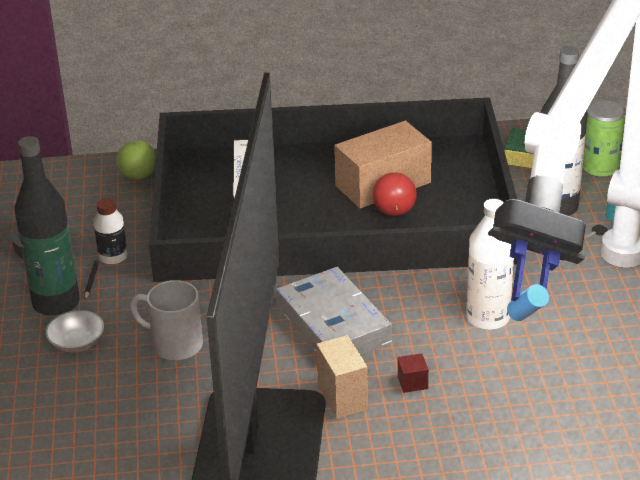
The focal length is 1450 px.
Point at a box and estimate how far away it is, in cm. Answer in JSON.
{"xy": [381, 160], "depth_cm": 246.5}
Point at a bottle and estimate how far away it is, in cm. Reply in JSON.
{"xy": [109, 232], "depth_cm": 235.8}
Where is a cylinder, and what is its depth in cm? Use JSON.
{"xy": [528, 303], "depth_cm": 184.6}
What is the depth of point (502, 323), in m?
2.239
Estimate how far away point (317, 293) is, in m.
2.257
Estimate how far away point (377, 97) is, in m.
4.149
